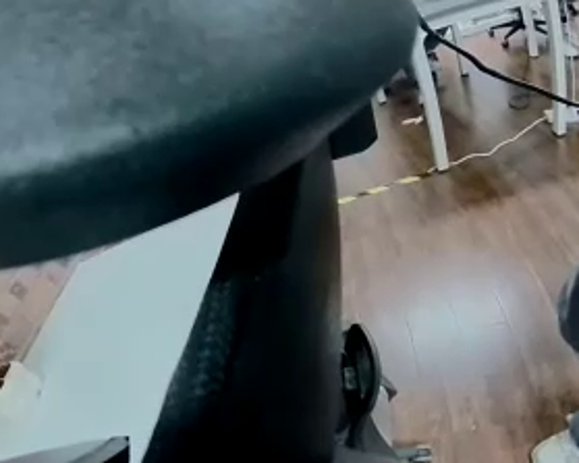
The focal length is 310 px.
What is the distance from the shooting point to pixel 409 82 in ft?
8.842

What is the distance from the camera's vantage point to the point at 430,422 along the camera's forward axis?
2.874 feet

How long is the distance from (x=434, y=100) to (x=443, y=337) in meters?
1.070

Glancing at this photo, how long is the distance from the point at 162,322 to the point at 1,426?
46.0cm

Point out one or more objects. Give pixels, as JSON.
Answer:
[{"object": "armrest post", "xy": [247, 387]}]

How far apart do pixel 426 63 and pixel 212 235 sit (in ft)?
4.370

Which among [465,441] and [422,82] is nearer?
[465,441]

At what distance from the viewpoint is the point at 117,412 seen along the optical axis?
37.2 centimetres

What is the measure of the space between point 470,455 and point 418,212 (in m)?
1.067

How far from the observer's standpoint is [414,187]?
170.6 centimetres

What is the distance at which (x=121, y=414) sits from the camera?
0.369 m

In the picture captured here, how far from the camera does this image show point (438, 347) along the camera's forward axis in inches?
41.37

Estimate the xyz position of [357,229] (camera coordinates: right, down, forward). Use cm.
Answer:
(34.5, -1.4, 163.7)

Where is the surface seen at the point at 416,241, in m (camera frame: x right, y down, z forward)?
(0.568, 0.036, 1.440)

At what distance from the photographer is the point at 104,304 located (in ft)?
1.988

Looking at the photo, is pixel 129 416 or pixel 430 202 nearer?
pixel 129 416

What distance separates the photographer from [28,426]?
1.248 ft

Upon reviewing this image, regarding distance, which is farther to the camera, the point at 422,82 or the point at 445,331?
the point at 422,82
